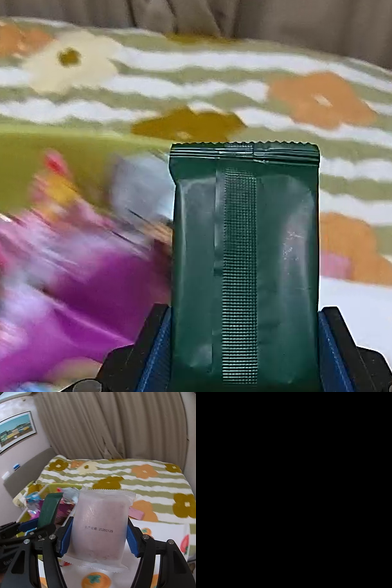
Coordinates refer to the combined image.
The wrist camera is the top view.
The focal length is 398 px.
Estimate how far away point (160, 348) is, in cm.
9.7
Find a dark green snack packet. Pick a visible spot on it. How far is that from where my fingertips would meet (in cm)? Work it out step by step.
Where the fingertips would meet: pixel (242, 325), depth: about 13.1 cm
Dark green snack packet: pixel (244, 273), depth: about 11.1 cm
Forward = object depth - fingertip depth = 11.1 - 13.1 = -2.0 cm
Right of the fingertips: about 0.1 cm
Down from the fingertips: about -2.0 cm
Distance = sqrt(forward^2 + right^2 + down^2) = sqrt((-2.0)^2 + 0.1^2 + (-2.0)^2) = 2.8 cm
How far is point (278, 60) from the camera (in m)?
1.004
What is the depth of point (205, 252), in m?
0.113
